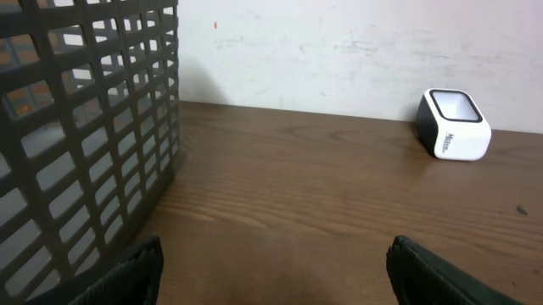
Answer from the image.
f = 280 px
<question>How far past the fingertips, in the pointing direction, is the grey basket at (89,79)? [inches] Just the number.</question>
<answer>4.9</answer>
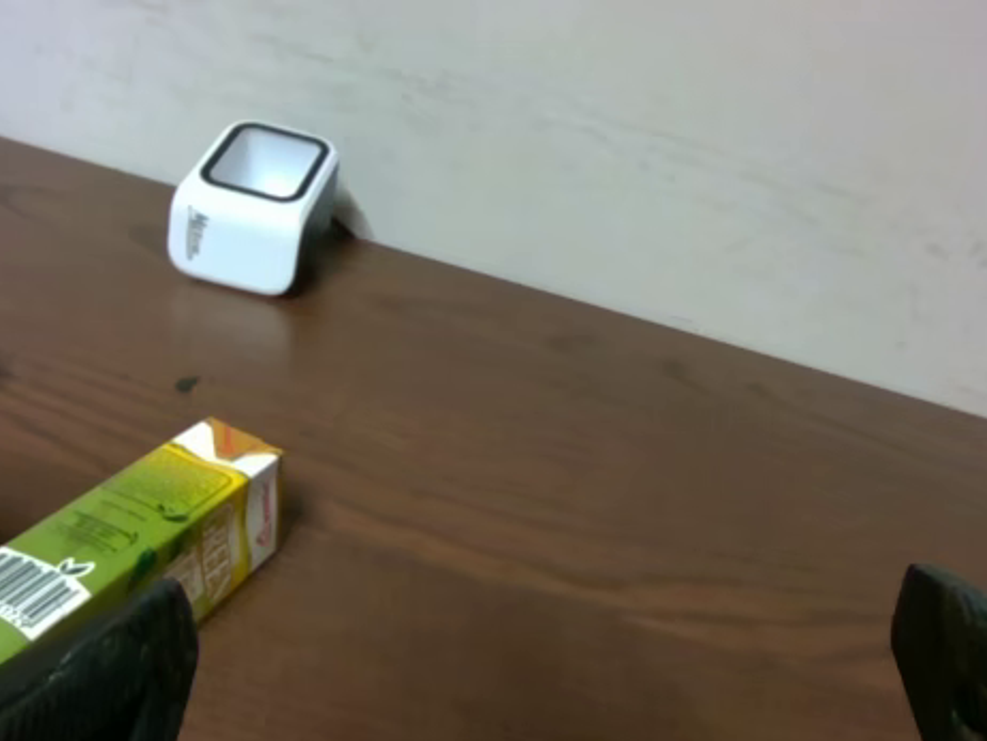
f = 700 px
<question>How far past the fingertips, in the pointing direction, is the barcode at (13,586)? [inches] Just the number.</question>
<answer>3.2</answer>
